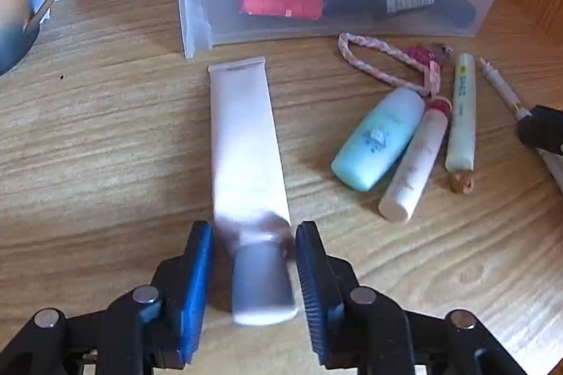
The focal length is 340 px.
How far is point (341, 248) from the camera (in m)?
0.130
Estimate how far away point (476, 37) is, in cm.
24.9
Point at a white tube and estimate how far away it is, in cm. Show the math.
Position in the image: (252, 215)
Edges: (213, 199), (284, 187)
Span in the image = √((284 − 213)² + (199 − 187)²) = 72 px
True span ≈ 2.8 cm
Depth = focal length × true span / span in the image = 340 × 2.8 / 72 = 13.2 cm
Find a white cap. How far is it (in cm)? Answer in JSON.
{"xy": [261, 281], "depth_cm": 10.5}
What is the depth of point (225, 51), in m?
0.206
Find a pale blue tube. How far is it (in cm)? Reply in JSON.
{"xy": [385, 131], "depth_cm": 15.2}
